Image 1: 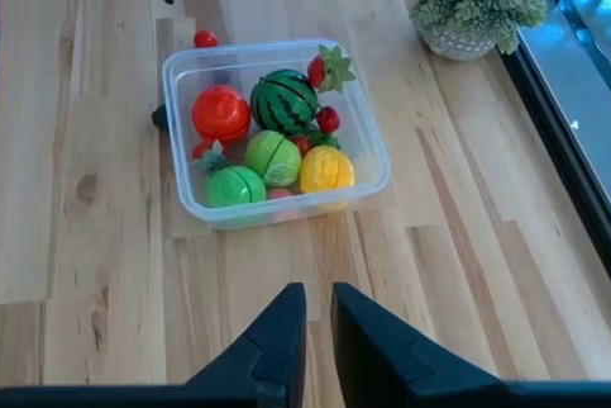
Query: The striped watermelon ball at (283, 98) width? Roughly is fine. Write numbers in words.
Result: six centimetres
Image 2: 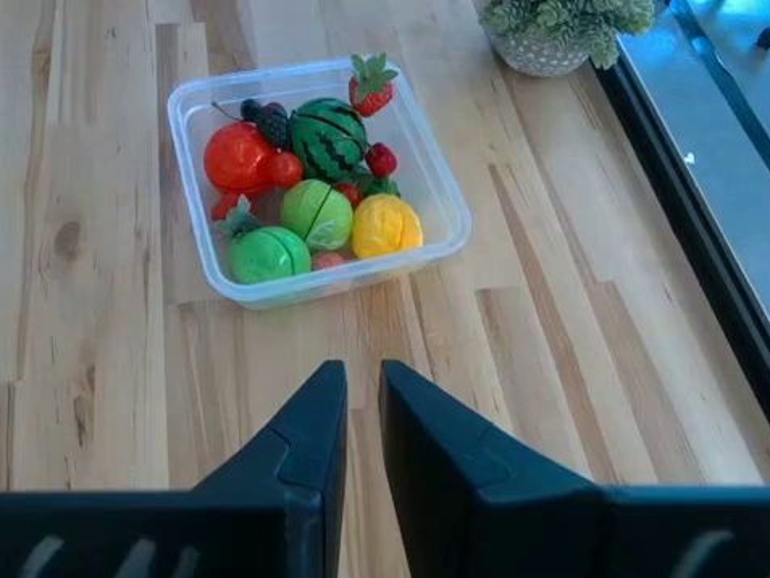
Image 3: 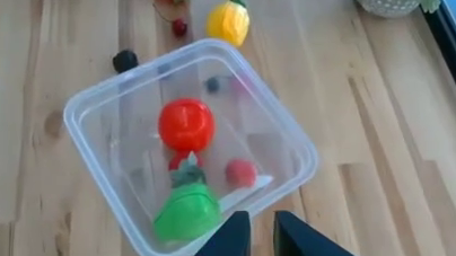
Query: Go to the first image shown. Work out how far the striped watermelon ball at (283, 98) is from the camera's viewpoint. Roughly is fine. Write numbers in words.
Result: thirty-eight centimetres
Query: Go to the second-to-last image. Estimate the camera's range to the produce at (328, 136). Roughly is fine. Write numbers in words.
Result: thirty-eight centimetres
